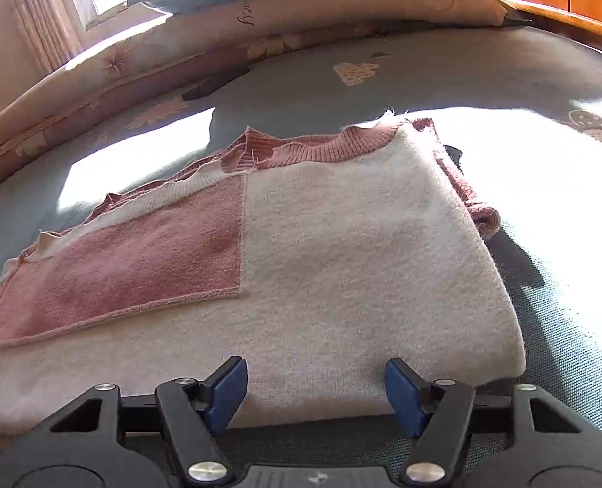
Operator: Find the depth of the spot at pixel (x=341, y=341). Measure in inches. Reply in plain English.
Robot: The range from the camera to the spot at pixel (x=341, y=341) is 6.8 inches.
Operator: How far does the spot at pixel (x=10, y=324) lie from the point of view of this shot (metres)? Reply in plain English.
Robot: The z-distance from the camera to the spot at pixel (x=10, y=324) is 0.267 metres.
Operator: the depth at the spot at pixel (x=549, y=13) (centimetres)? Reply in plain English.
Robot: The depth of the spot at pixel (x=549, y=13) is 58.0 centimetres.
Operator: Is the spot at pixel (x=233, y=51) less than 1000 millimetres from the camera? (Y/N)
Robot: Y.
